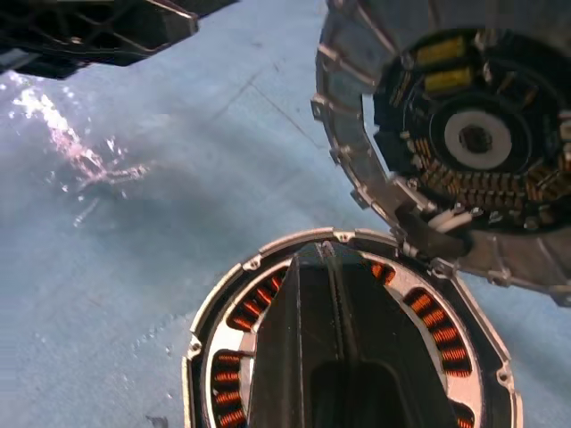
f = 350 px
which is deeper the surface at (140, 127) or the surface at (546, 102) The surface at (140, 127).
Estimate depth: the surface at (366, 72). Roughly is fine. 88 mm.
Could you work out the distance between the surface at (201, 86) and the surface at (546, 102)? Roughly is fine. 235 mm.
